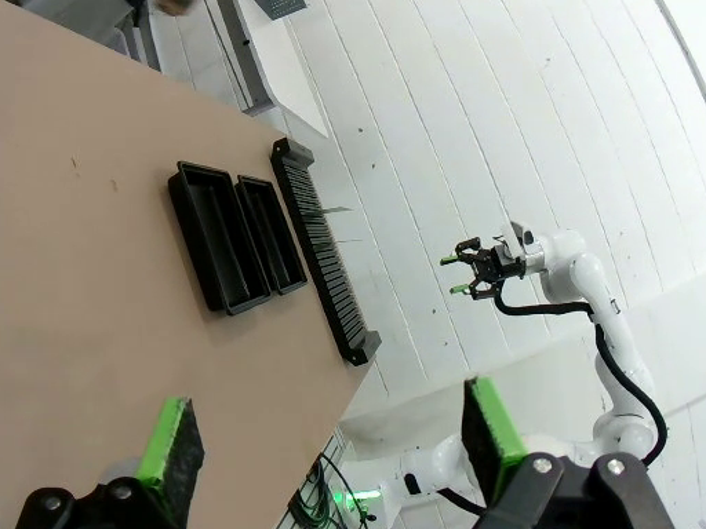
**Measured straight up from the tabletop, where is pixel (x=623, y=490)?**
30.4 cm.

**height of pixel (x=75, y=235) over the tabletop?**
0.0 cm.

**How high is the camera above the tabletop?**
28.9 cm.

